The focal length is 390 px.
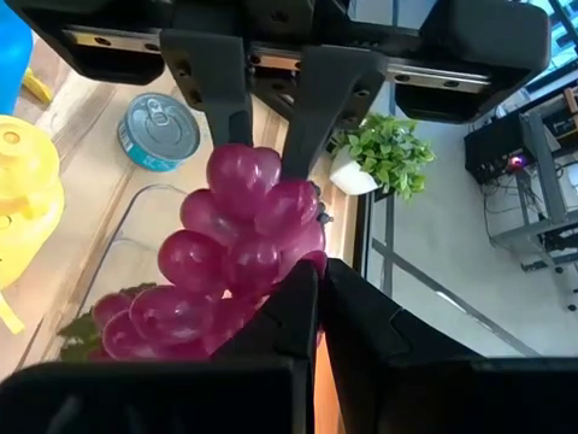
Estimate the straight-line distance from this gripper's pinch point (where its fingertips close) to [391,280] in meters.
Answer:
2.103

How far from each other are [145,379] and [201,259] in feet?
0.302

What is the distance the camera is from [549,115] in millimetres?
3430

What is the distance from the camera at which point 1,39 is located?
245 millimetres

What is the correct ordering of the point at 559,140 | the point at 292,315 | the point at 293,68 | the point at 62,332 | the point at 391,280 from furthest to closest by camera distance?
the point at 559,140 → the point at 391,280 → the point at 62,332 → the point at 293,68 → the point at 292,315

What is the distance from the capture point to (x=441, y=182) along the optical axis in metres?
2.951

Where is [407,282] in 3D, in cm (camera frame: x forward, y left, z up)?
(219.9, -66.5, -36.8)

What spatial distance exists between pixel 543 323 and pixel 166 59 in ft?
12.883

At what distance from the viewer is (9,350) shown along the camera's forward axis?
306 millimetres

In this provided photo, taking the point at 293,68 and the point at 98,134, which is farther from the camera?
the point at 98,134

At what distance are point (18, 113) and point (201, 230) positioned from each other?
0.346 meters

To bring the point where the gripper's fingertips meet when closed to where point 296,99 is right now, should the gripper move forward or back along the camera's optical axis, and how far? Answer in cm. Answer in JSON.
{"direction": "forward", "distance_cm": 2.8}

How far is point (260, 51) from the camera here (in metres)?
0.148

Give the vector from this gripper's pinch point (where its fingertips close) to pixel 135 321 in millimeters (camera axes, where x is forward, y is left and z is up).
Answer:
(19, 61, -16)

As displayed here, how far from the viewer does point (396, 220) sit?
2.355 metres

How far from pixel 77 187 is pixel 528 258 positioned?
12.617 ft

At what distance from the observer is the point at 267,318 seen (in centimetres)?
7.0

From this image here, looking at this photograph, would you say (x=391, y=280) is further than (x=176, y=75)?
Yes

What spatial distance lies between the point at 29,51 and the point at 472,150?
3708 millimetres

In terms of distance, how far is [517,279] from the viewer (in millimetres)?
3242

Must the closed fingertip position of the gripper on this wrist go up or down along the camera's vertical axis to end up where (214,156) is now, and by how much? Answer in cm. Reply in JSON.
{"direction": "up", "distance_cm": 3.8}

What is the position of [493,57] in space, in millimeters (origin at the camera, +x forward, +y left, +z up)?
(128, -68, 53)

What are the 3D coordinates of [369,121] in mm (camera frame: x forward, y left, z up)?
(579, -119, 142)

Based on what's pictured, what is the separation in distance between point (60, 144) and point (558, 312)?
4.301 m

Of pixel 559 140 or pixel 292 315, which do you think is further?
pixel 559 140

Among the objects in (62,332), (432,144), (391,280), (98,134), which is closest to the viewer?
(62,332)

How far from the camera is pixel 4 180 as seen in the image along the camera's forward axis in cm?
18.2
